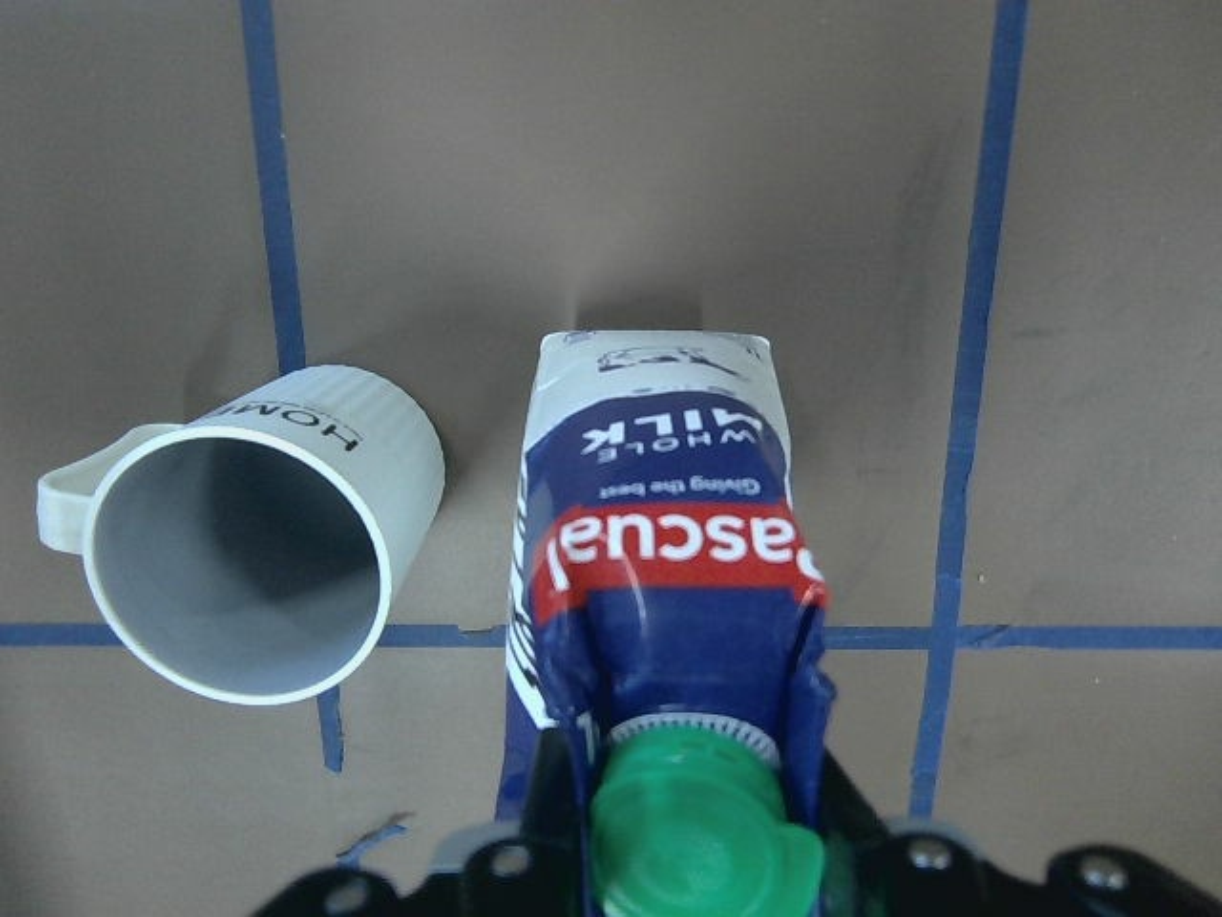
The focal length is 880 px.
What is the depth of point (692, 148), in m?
0.293
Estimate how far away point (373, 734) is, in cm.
36.5
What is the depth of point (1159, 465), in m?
0.322
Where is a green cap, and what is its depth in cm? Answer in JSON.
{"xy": [688, 841], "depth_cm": 12.5}
